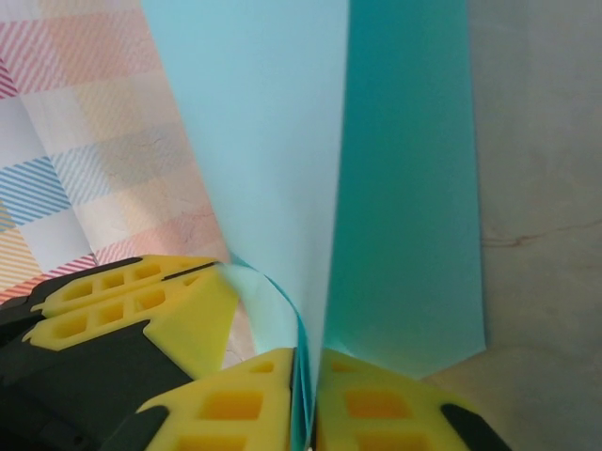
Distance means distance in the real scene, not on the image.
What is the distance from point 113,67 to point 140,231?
120mm

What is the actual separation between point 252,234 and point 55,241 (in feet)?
1.924

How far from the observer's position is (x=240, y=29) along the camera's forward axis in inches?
3.15

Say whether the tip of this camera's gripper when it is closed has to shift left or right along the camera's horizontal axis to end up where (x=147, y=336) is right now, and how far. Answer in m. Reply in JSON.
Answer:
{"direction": "left", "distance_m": 0.045}

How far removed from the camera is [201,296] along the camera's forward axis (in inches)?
4.87

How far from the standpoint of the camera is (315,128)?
73 millimetres

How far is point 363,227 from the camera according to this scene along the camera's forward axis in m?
0.074

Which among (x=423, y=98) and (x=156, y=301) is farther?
(x=156, y=301)

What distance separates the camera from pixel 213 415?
69mm

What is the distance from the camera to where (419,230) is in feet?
0.208

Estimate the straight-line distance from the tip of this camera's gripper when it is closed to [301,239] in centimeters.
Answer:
3.2

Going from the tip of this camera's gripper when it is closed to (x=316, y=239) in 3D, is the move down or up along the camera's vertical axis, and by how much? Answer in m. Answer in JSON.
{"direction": "up", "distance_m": 0.032}

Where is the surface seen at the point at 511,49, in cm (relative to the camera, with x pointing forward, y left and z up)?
(4.4, -2.6, 2.1)

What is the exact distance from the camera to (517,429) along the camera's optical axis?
6.8 cm

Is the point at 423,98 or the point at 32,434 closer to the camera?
the point at 423,98

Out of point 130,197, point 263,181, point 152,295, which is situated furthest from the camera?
point 130,197

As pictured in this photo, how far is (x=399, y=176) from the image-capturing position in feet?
0.203

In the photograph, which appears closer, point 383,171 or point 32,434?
point 383,171

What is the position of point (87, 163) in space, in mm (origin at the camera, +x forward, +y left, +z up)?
(296, 169, 51)

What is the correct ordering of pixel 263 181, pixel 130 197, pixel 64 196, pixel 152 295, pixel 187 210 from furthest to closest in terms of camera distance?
pixel 64 196
pixel 130 197
pixel 187 210
pixel 152 295
pixel 263 181

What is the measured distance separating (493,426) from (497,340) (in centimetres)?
2.2

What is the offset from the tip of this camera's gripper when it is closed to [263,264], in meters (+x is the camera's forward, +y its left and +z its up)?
(0.027, 0.012, 0.023)

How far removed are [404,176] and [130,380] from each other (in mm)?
98

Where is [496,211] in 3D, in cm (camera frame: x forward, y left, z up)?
(5.4, -2.9, 0.2)

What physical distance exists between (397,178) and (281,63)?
3.4cm

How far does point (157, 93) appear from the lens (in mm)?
130
